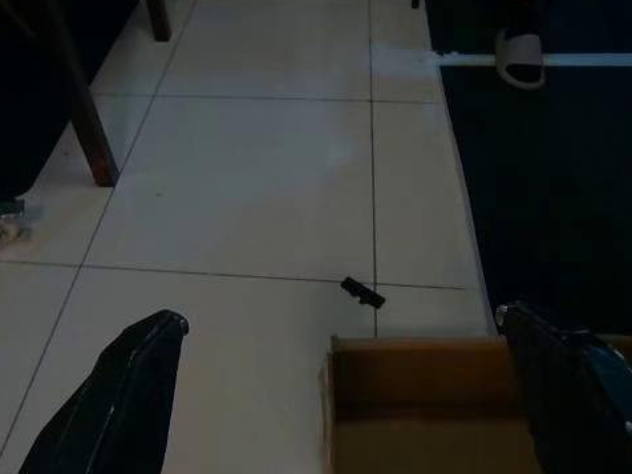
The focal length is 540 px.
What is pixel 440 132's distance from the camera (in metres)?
1.198

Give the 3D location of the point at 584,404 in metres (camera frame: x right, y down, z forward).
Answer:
(0.039, 0.024, 0.081)

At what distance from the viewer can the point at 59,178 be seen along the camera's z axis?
109.9 cm

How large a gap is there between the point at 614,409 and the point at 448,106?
1245 millimetres

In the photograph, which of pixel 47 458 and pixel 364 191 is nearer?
pixel 47 458

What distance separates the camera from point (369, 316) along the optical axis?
2.979 feet

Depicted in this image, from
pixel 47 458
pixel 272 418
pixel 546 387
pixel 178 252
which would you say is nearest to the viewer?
pixel 47 458

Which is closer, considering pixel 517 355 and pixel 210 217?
pixel 517 355

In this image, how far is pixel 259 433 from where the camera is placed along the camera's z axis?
0.785 m

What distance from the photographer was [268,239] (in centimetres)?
100.7

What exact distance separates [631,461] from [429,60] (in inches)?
55.05

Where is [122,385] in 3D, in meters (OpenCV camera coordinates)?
(-0.029, 0.023, 0.080)

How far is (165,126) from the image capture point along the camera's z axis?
3.948ft

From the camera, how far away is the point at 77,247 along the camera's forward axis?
0.989m

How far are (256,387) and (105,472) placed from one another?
0.787 meters

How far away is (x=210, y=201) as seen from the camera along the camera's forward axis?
1066 millimetres

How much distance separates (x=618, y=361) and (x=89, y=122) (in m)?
1.011

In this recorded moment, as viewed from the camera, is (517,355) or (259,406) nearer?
(517,355)

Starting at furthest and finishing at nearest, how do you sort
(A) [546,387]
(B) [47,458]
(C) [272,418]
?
(C) [272,418] → (A) [546,387] → (B) [47,458]

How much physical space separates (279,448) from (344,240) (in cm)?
39.1

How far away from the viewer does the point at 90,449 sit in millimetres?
69

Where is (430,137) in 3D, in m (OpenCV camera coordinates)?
(0.247, -0.213, 1.185)

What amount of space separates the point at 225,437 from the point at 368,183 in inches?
22.09
